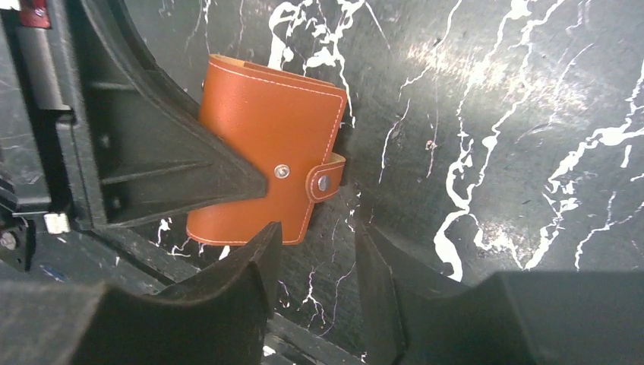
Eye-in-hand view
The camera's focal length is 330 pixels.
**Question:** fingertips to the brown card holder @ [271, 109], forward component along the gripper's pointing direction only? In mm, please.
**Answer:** Roughly 53 millimetres

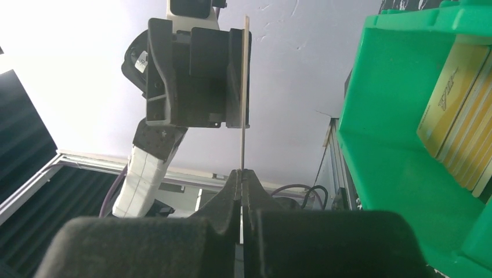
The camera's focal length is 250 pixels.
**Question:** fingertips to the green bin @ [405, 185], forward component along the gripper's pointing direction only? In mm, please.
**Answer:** Roughly 6 millimetres

